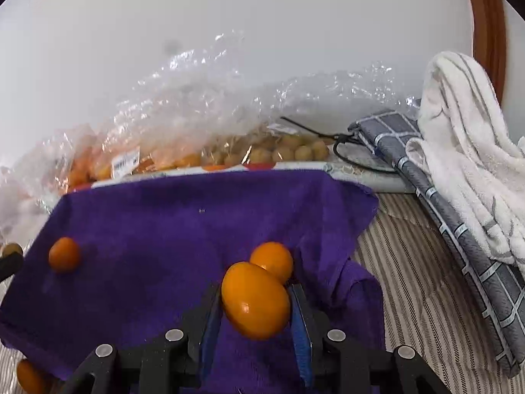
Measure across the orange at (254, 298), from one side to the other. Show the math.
True span ≈ 2.9 cm
Edges: (231, 322), (275, 278)
Apparent span = √((275 − 231)² + (322 − 278)²) = 62 px
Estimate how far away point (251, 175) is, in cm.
22.0
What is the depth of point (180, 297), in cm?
17.0
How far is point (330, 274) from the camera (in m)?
0.141
